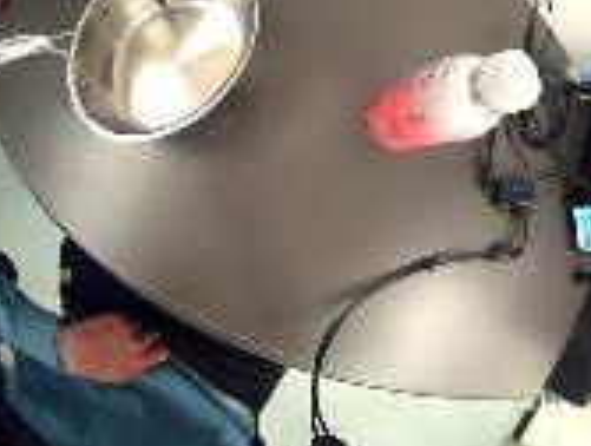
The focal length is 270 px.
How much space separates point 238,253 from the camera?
28.8cm

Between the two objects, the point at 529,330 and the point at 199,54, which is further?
the point at 529,330

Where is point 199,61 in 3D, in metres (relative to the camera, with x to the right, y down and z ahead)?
(-0.099, -0.139, 0.225)

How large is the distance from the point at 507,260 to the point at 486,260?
0.056 meters

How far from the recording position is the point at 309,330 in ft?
1.019

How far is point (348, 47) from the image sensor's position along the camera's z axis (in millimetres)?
268

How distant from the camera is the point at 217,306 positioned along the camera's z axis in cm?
29.3

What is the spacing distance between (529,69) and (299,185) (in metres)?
0.234

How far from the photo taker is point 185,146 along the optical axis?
26.8 cm

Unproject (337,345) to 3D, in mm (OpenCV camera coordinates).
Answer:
(42, 149, 317)

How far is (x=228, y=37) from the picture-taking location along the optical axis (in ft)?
0.715

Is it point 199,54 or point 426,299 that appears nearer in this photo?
point 199,54

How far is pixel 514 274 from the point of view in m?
0.342

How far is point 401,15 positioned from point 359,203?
0.845ft

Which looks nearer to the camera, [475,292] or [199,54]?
[199,54]

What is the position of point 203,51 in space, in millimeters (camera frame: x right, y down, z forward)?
(-97, -149, 223)

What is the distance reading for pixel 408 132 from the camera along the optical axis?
211mm

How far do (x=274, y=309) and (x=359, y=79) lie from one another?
0.904 ft

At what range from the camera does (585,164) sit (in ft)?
1.057

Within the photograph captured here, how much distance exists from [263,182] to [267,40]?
152 millimetres

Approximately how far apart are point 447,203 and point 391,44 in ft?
0.742
